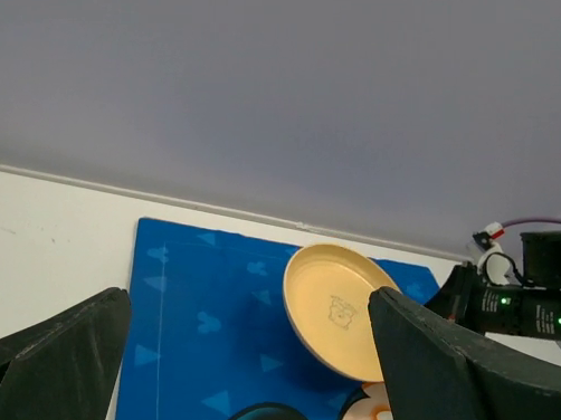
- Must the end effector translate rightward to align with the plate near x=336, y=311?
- Yes
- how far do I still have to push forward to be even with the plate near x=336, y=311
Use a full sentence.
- The plate near x=336, y=311 lies ahead of the gripper tips, along the gripper axis, by 21.0 centimetres.
